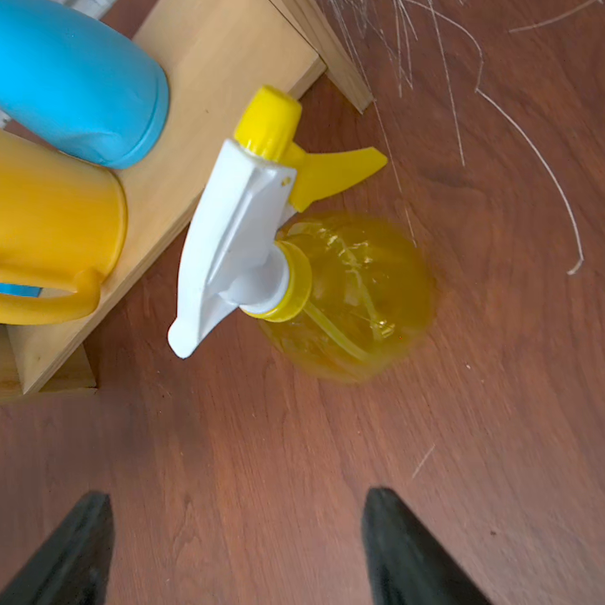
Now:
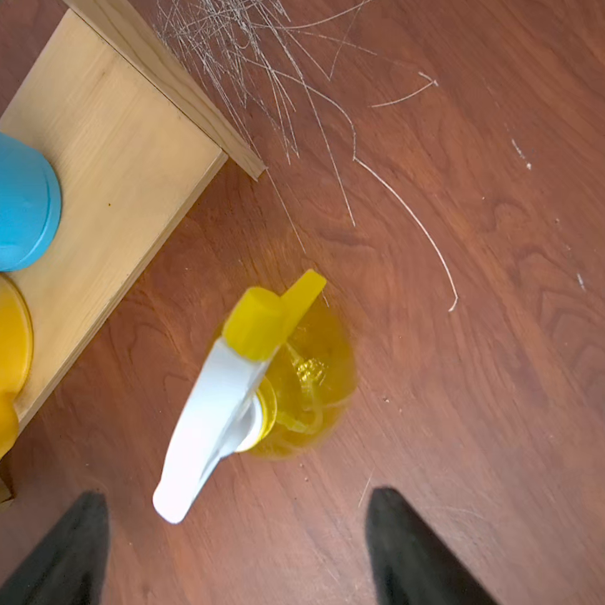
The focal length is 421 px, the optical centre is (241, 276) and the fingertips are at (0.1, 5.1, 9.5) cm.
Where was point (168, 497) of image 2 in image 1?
[176, 326]
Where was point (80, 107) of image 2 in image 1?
[198, 22]
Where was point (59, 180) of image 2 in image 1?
[169, 89]
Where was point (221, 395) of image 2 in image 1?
[222, 190]
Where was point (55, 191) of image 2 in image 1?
[163, 97]
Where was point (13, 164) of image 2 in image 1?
[127, 61]
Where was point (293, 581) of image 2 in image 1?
[327, 536]
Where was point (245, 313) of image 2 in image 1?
[256, 110]
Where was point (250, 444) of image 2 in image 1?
[272, 311]
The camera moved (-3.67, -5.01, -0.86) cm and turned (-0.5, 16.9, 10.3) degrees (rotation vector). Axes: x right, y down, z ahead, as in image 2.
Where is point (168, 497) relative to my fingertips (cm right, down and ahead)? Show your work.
Same point in image 1: (176, 326)
Lens distortion: small
Without the rotation = (176, 326) rotated by (0.5, -16.9, -10.3) degrees = (51, 350)
Parallax in y = 350 - 497 = -147 px
Pixels from centre = 350 - 276 = 74 px
Depth = (focal length * move down - pixels from centre * move ahead) / parallax = (421 * (-5.01) - 74 * (-0.86)) / (-147) = (-2109.21 - (-63.64)) / (-147) = -2045.57 / (-147) = 13.9 cm
Right of the camera: about -2.4 cm
Down from the camera: about 6.8 cm
From the fingertips = (right, down, depth) - fingertips = (-2.4, 6.8, 13.9) - (0.1, 5.1, 9.5) = (-2.5, 1.7, 4.4) cm
Would the fingertips close on that exact spot? no
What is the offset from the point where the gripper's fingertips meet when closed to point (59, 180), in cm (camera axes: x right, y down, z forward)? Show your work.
Same point in image 1: (169, 89)
Lens distortion: small, but non-square pixels can throw off triangulation
Estimated depth: about 28.4 cm
Right of the camera: about -12.3 cm
Down from the camera: about -6.0 cm
From the fingertips = (right, down, depth) - fingertips = (-12.3, -6.0, 28.4) - (0.1, 5.1, 9.5) = (-12.4, -11.1, 18.9) cm
Would the fingertips close on that exact spot? no
